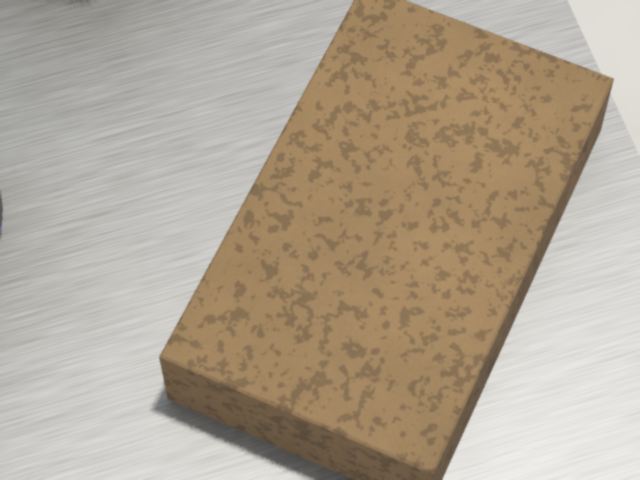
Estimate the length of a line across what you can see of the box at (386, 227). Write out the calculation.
Real size: about 16.3 cm
Edge pixels: (286, 450), (477, 28)
Size in pixels = sqrt((477 - 286)^2 + (450 - 28)^2) = 463 px
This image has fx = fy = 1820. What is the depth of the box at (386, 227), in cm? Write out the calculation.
Depth = focal length * real size / size in pixels = 1820 * 16.3 / 463 = 64.1 cm
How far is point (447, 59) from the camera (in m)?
0.64
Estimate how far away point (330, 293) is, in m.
0.59
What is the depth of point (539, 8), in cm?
69.0
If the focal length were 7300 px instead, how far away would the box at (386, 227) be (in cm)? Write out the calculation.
Depth = focal length * real size / size in pixels = 7300 * 16.3 / 463 = 257.0 cm
